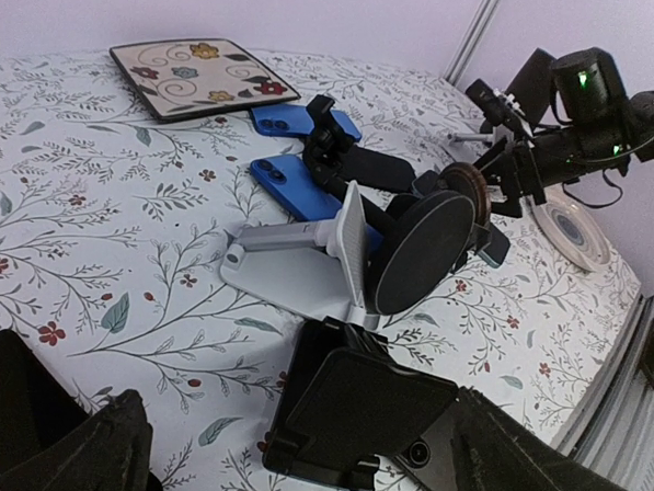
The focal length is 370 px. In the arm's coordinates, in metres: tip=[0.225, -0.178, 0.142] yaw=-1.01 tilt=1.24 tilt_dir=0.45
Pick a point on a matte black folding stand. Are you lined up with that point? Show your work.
Matte black folding stand: at (351, 403)
Where the gripper would land if lowered vertically: (230, 469)
Error right in the picture ~ 0.045 m
Error up in the picture ~ 0.026 m
Picture right, in the arm's axes = (cos(yaw), sin(yaw)) = (cos(-1.01), sin(-1.01)) = (0.532, -0.847)
Picture up, in the arm's axes = (-sin(yaw), cos(yaw)) = (0.847, 0.532)
Move = error right * picture right + error up * picture up = 0.045 * (0.532, -0.847) + 0.026 * (0.847, 0.532) = (0.046, -0.024) m
Goal = tip + move = (0.225, -0.178) + (0.046, -0.024) = (0.271, -0.202) m
Distance to move = sqrt(0.046**2 + (-0.024)**2) = 0.052 m
Lined up (within 0.02 m)? 0.052 >= 0.02, so no
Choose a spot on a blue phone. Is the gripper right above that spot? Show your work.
Blue phone: at (275, 121)
Where the gripper would land if lowered vertically: (230, 469)
Error right in the picture ~ 0.008 m
Error up in the picture ~ 0.374 m
Picture right, in the arm's axes = (cos(yaw), sin(yaw)) = (cos(-1.01), sin(-1.01)) = (0.532, -0.847)
Picture up, in the arm's axes = (-sin(yaw), cos(yaw)) = (0.847, 0.532)
Move = error right * picture right + error up * picture up = 0.008 * (0.532, -0.847) + 0.374 * (0.847, 0.532) = (0.321, 0.192) m
Goal = tip + move = (0.225, -0.178) + (0.321, 0.192) = (0.546, 0.014) m
Distance to move = sqrt(0.321**2 + 0.192**2) = 0.374 m
Lined up (within 0.02 m)? 0.374 >= 0.02, so no
